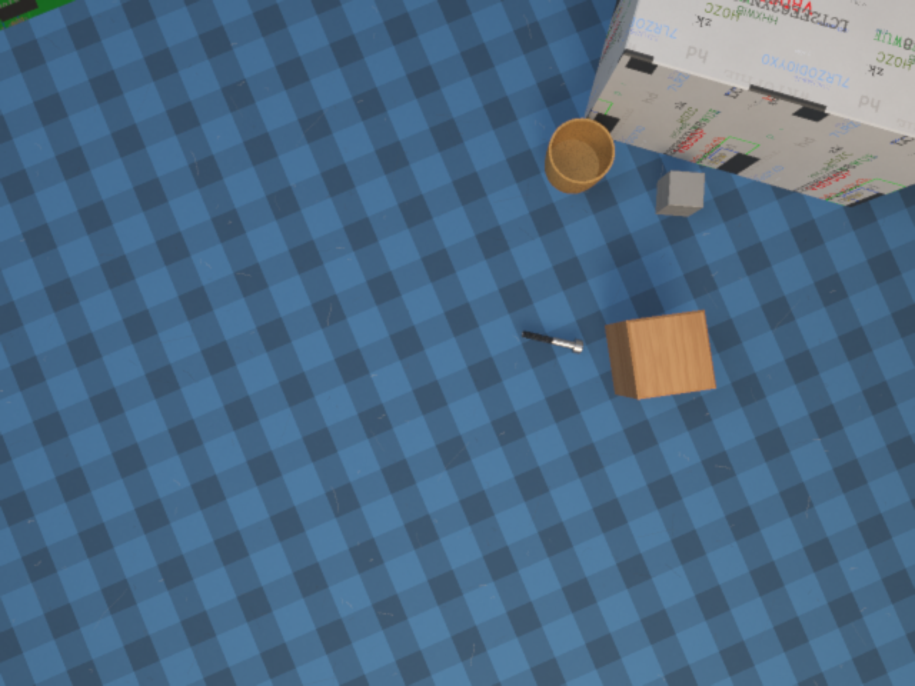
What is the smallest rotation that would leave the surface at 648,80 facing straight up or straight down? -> roughly 90 degrees
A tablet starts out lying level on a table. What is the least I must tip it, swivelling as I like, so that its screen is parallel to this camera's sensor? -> roughly 2 degrees
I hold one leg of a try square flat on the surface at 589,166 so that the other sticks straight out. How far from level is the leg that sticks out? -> roughly 89 degrees
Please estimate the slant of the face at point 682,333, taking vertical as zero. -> roughly 90 degrees
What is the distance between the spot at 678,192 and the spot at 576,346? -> roughly 11 centimeters
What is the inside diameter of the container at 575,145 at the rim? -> roughly 4 centimeters
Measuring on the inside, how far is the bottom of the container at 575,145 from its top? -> roughly 2 centimeters
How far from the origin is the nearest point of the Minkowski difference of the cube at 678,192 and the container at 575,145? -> roughly 4 centimeters
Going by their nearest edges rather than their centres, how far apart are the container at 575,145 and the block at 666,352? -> roughly 8 centimeters
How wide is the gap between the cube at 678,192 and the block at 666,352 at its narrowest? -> roughly 6 centimeters
